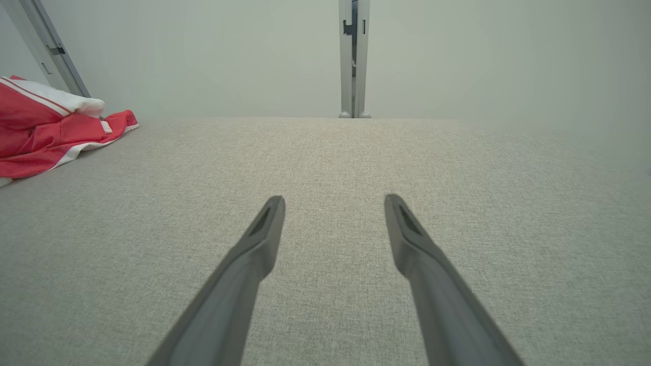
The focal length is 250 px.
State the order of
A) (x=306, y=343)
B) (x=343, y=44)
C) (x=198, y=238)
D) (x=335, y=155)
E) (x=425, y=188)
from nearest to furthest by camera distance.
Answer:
(x=306, y=343) → (x=198, y=238) → (x=425, y=188) → (x=335, y=155) → (x=343, y=44)

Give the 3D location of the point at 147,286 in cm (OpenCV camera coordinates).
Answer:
(-15.3, 9.1, 21.1)

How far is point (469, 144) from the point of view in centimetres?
37.1

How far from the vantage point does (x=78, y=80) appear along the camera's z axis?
2.933 ft

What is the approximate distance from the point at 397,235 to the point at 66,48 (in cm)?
130.4

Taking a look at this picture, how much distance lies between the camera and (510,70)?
0.69 metres

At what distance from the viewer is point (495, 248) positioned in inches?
8.66

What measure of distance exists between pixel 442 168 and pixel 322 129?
205 millimetres

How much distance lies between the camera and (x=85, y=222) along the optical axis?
273 mm

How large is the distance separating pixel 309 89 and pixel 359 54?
0.624ft

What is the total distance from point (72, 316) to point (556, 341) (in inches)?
14.78

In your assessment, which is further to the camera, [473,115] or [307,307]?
[473,115]

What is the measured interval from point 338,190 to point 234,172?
141mm

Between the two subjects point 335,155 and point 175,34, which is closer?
point 335,155

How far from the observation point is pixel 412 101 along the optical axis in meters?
0.80

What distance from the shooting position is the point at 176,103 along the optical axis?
918 mm

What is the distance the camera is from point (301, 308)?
0.19 m

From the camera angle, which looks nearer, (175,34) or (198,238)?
(198,238)

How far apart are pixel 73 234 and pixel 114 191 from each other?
0.07 meters

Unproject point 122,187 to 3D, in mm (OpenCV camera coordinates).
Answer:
(-262, 7, 317)

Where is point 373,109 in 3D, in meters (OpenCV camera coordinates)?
(0.163, -0.243, 0.836)

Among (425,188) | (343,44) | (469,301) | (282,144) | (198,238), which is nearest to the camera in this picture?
(469,301)

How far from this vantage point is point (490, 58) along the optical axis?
0.68 meters
